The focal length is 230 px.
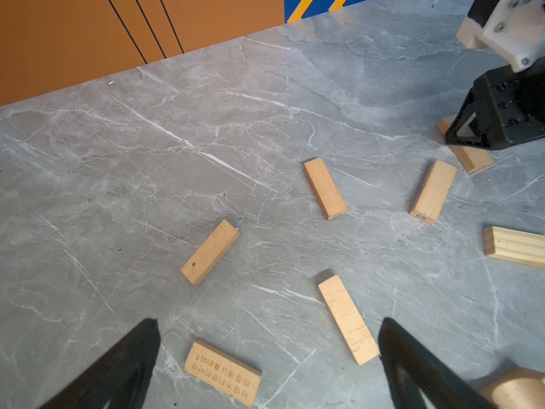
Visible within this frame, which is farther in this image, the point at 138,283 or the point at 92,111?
the point at 92,111

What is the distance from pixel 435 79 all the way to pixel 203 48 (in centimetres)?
40.5

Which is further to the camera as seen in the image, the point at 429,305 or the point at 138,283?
the point at 138,283

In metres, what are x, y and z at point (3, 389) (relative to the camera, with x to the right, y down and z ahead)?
(-0.295, 0.191, 0.250)

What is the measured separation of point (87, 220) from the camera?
318 mm

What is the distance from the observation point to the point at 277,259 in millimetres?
275

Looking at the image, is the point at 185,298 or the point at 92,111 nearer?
the point at 185,298

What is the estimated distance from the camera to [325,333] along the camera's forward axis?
243 mm

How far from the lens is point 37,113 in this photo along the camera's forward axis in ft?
1.348

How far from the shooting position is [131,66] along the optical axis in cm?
43.0

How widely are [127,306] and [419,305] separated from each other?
32.6cm

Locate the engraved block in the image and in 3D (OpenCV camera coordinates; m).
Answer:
(221, 371), at (-0.050, 0.152, 0.226)

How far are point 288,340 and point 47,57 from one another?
56.3 cm

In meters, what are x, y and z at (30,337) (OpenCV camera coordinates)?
(-0.285, 0.147, 0.267)

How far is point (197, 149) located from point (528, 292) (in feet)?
1.387

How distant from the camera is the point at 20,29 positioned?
1.119ft

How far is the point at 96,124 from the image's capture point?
0.386m

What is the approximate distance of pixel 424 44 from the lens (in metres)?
0.383
